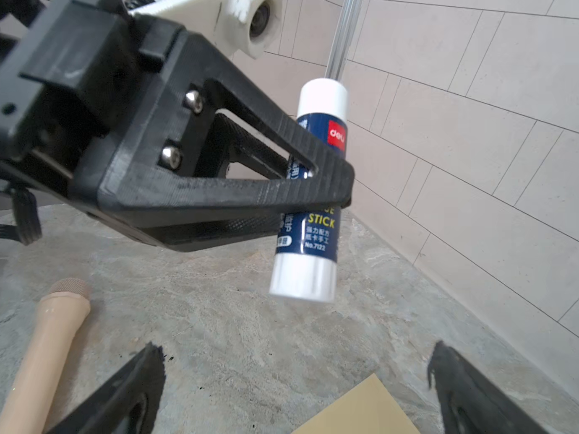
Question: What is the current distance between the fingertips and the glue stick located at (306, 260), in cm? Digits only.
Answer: 3.2

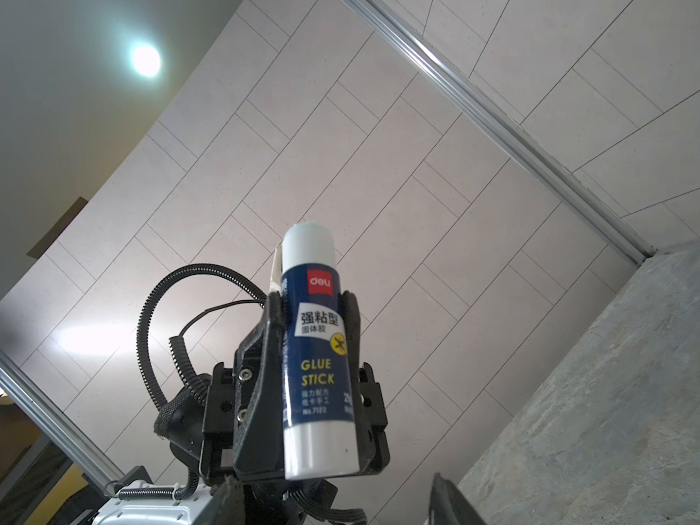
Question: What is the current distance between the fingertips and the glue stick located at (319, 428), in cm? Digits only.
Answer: 1.9

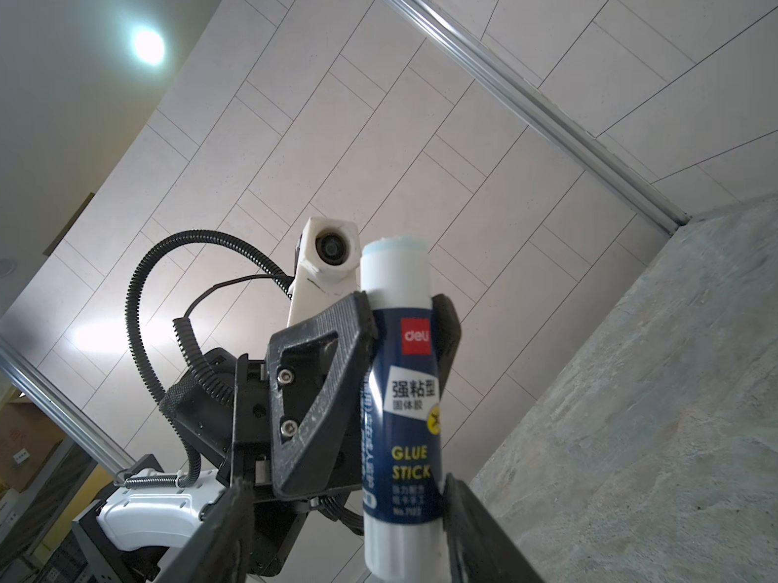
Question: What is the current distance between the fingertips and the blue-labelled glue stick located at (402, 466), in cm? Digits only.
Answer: 2.0

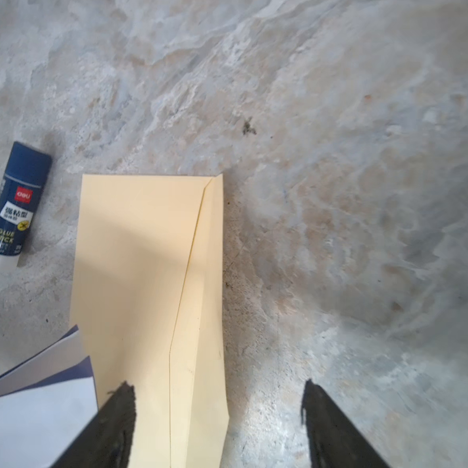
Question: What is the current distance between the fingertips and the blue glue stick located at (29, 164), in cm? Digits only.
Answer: 21.0

